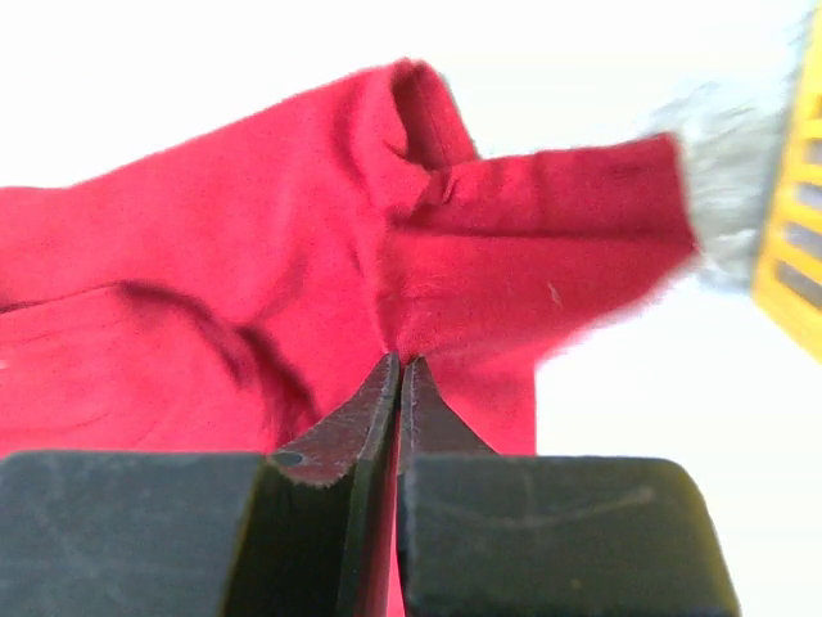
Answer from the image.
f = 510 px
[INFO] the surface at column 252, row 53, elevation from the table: 0.00 meters
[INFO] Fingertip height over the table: 0.08 meters
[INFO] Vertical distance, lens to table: 0.21 meters
